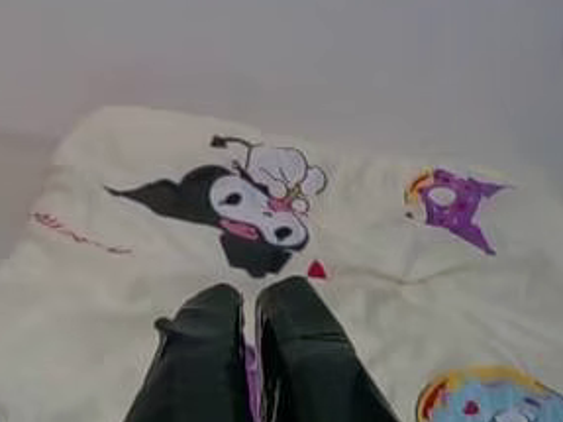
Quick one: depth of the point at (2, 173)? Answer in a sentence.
I'd say 35.7 inches.
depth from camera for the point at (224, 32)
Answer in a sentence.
That's 36.1 inches.
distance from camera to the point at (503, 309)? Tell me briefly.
Somewhere near 30.3 inches.
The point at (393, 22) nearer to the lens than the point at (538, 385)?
no
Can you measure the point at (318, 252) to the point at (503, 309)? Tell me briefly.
Looks like 6.9 inches.
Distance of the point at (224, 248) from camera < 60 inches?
yes
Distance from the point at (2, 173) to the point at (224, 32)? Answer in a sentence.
I'd say 12.1 inches.
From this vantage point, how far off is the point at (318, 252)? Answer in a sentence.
The point at (318, 252) sits about 31.3 inches away.
